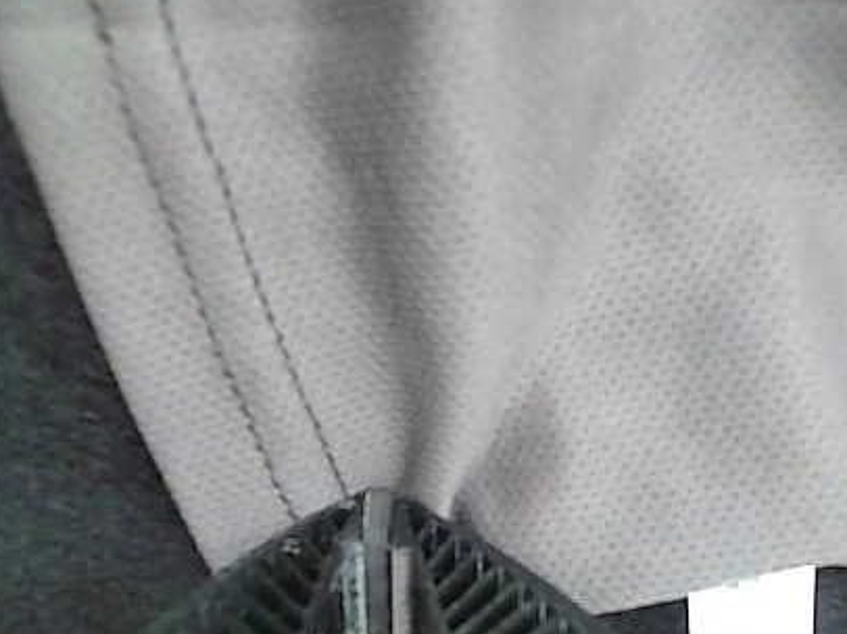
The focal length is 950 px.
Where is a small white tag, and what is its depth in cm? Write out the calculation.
Location: (754, 618)
Endpoints: (686, 618), (814, 621)
Apparent size = √((814 - 686)² + (621 - 618)²) = 128 px
Physical size ≈ 2.5 cm
Distance from the camera = focal length × physical size / apparent size = 950 × 2.5 / 128 = 18.6 cm
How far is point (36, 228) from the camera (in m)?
0.145
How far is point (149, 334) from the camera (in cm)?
14.8
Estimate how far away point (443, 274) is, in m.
0.147
